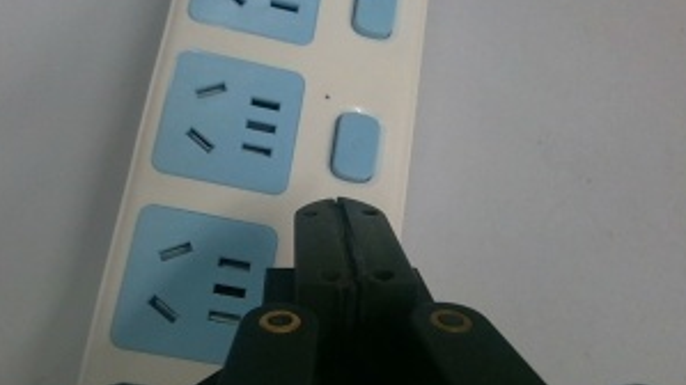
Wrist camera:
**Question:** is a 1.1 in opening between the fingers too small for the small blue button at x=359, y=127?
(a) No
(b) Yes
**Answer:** (a) No

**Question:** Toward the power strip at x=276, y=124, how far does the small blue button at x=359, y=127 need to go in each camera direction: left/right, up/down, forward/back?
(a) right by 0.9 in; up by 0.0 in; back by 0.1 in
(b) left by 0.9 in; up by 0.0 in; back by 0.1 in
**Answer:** (b) left by 0.9 in; up by 0.0 in; back by 0.1 in

